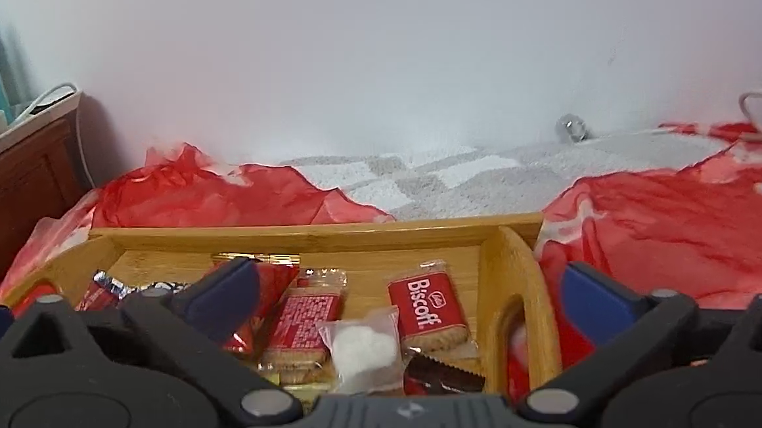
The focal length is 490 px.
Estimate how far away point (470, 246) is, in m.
0.317
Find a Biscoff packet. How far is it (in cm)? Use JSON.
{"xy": [434, 325], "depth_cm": 24.3}
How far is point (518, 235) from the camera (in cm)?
30.7
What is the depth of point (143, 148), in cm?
62.9
